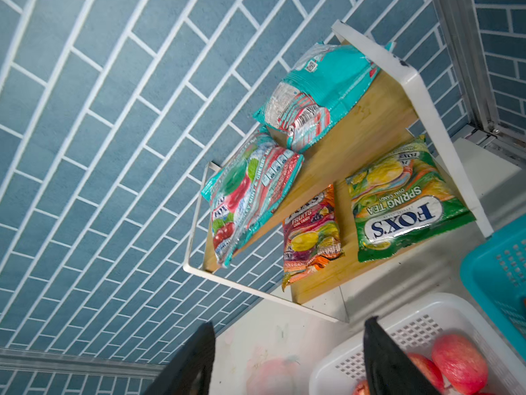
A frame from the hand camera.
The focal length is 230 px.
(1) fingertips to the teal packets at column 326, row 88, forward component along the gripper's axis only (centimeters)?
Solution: 19.9
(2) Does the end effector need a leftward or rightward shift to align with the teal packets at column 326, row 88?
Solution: right
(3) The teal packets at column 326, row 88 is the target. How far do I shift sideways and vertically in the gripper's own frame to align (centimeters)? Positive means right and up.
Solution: [4.8, 7.9]
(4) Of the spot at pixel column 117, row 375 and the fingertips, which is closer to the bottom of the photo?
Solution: the spot at pixel column 117, row 375
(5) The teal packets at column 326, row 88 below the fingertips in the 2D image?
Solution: no
